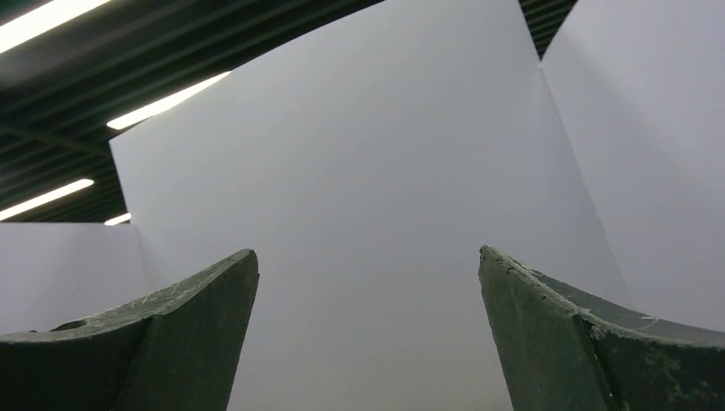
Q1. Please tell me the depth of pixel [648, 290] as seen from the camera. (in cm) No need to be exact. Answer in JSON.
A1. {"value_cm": 67}

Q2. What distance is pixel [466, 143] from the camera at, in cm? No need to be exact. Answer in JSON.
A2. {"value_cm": 86}

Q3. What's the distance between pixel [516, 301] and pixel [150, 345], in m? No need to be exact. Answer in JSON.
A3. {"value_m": 0.09}

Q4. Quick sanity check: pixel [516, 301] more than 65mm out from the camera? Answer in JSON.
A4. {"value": true}

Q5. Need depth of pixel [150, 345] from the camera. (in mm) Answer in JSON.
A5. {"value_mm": 71}

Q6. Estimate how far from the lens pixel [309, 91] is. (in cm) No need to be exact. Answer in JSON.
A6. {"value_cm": 96}

